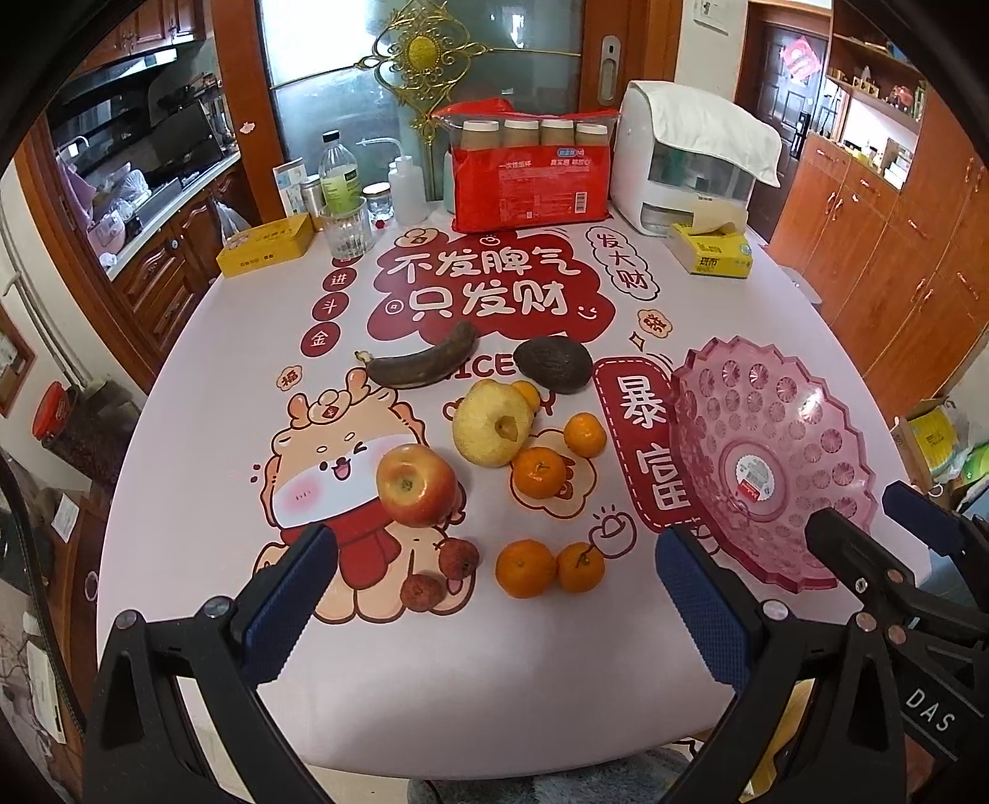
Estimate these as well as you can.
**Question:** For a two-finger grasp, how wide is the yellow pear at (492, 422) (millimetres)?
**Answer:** 64

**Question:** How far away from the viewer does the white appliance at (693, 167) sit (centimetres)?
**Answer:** 46.6

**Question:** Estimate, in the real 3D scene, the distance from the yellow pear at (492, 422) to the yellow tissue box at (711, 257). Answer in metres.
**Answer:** 0.484

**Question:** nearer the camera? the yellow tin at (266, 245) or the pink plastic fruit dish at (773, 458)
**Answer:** pink plastic fruit dish

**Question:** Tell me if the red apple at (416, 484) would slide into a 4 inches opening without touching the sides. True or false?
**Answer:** true

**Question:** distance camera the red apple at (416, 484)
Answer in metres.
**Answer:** 0.281

